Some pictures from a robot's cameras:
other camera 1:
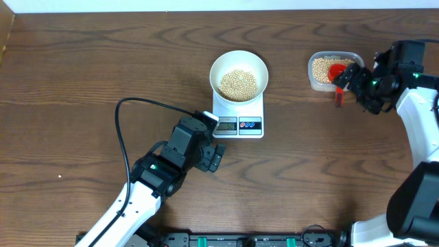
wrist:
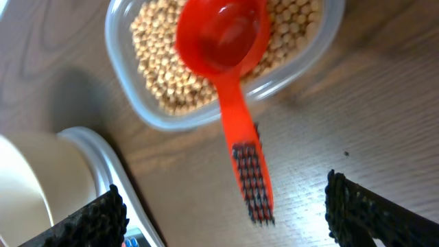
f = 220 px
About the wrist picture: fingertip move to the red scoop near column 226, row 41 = Right: 0.6 cm, up: 5.8 cm, forward: 9.8 cm.
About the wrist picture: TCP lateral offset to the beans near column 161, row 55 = Left: 4.6 cm.
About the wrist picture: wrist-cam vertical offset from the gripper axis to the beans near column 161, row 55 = Up: 4.6 cm.
